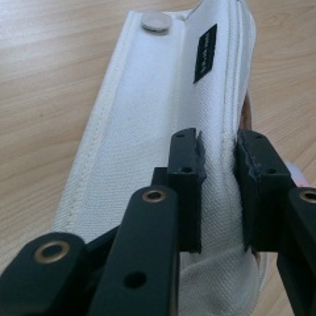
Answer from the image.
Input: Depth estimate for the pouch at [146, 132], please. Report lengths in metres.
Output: ~0.202 m.
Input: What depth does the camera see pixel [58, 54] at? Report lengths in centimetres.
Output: ~24.3 cm.
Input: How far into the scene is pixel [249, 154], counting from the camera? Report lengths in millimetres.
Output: ~92 mm.
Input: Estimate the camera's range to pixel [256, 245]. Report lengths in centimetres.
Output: ~8.5 cm.
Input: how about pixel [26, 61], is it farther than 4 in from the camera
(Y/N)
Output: Y.
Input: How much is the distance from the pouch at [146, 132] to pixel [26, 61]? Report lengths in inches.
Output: ~4.4 in.
